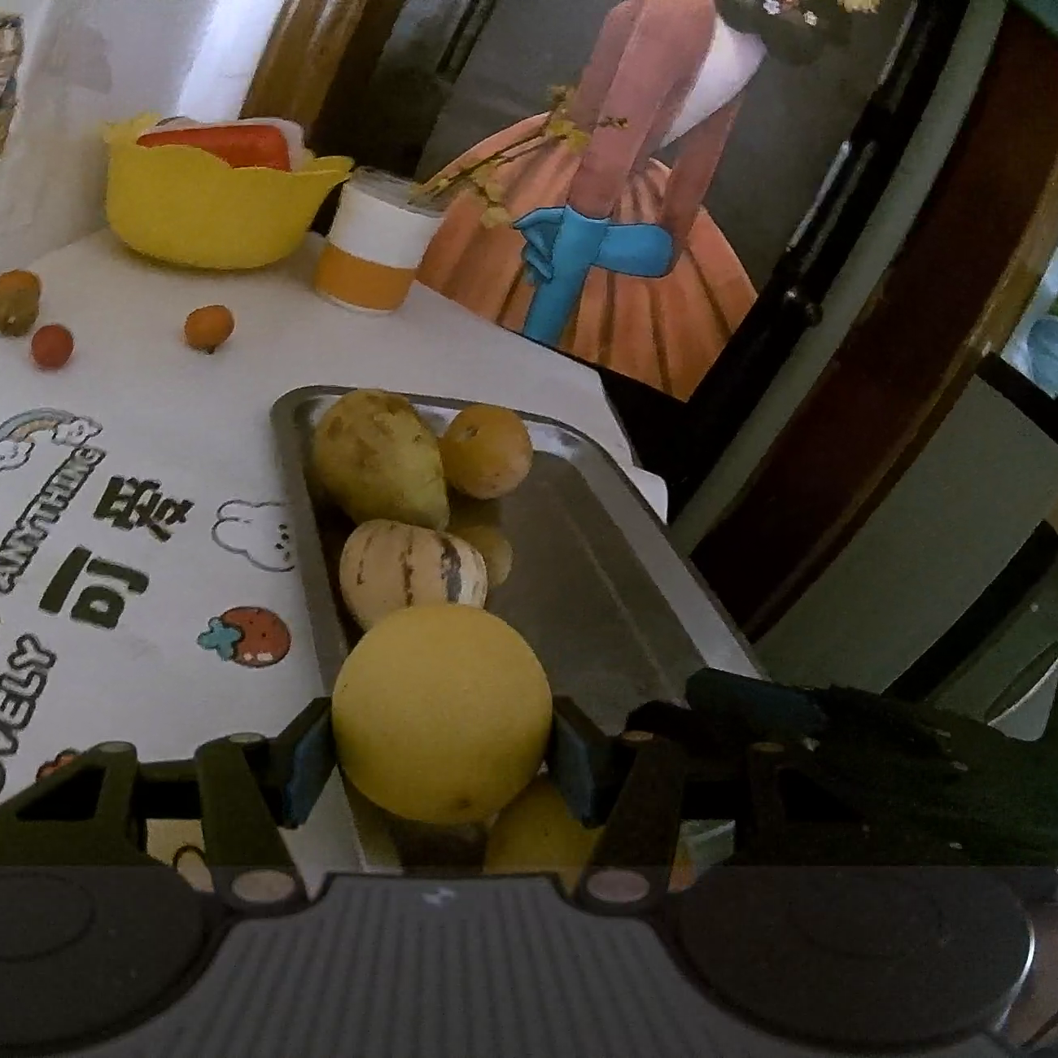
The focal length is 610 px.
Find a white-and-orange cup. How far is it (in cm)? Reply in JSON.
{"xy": [378, 237], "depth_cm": 39.8}
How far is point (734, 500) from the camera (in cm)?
101.6
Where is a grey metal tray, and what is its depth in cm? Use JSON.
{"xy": [618, 618], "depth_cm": 27.4}
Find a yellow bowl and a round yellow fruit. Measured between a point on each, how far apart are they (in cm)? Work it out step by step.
Yellow bowl: at (175, 203), depth ≈ 32.4 cm
Round yellow fruit: at (442, 699), depth ≈ 12.4 cm
Difference across the image ≈ 32.4 cm
Depth difference = 32.4 − 12.4 = 20.0 cm
Straight-line distance = √(difference across the image² + depth difference²) = √(32.4² + 20.0²) = 38.1 cm
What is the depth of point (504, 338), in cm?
52.9
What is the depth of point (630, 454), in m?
0.455
